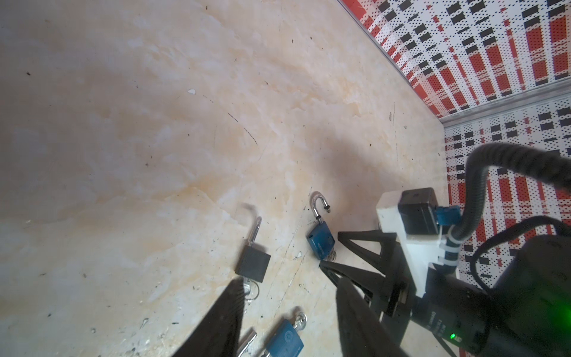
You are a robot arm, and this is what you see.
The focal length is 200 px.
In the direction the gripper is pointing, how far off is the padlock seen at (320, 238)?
about 6.0 inches

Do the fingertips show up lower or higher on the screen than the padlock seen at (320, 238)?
lower

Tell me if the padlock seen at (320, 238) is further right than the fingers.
yes

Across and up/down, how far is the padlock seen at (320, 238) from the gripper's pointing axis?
right: 1.8 inches / down: 4.4 inches

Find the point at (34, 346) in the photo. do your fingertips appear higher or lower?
higher

